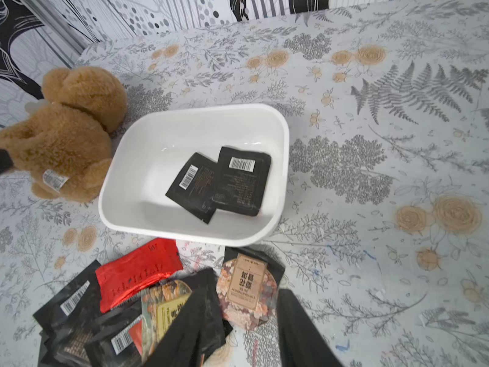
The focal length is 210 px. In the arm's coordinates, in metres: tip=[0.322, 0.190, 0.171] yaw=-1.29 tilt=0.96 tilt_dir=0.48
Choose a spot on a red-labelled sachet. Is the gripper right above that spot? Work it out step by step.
Red-labelled sachet: at (153, 261)
Spot straight below the gripper: (280, 298)
Offset right in the image ≈ -0.157 m
Offset up in the image ≈ 0.037 m
Image right, in the arm's axes = (cos(yaw), sin(yaw)) = (cos(-1.29), sin(-1.29)) = (0.277, -0.961)
Image up, in the arm's axes = (-sin(yaw), cos(yaw)) = (0.961, 0.277)
Move = offset right * image right + offset up * image up = -0.157 * (0.277, -0.961) + 0.037 * (0.961, 0.277) = (-0.008, 0.161) m
Target = tip + move = (0.322, 0.190) + (-0.008, 0.161) = (0.314, 0.351) m
Length of the move = sqrt((-0.008)^2 + 0.161^2) = 0.161 m
Lined up (within 0.02 m)? 0.161 >= 0.02, so no
